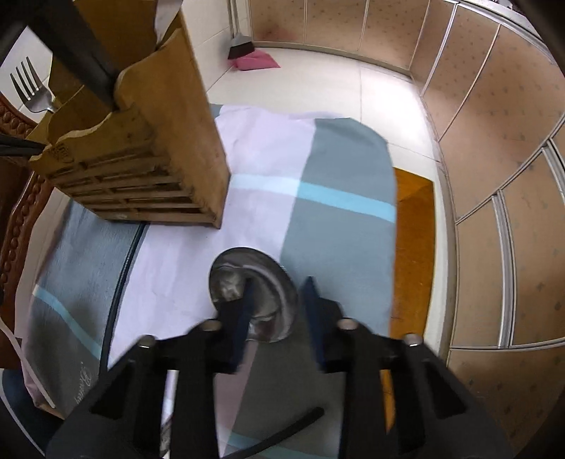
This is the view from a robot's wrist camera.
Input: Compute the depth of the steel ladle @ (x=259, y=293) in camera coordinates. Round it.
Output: 12 cm
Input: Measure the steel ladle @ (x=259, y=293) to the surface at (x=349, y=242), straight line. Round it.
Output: 8 cm
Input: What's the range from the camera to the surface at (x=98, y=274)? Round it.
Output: 16 cm
